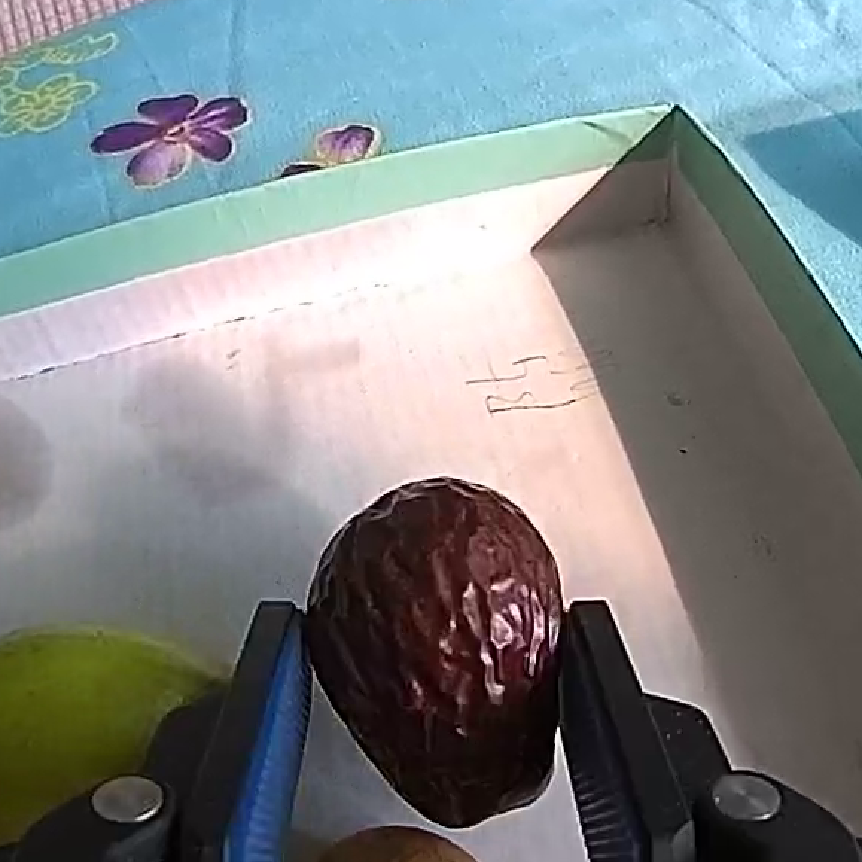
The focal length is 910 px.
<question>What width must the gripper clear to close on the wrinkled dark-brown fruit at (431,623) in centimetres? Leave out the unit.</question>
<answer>3.1</answer>
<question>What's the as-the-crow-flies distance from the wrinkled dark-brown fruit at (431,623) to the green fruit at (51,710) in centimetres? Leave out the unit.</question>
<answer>5.1</answer>
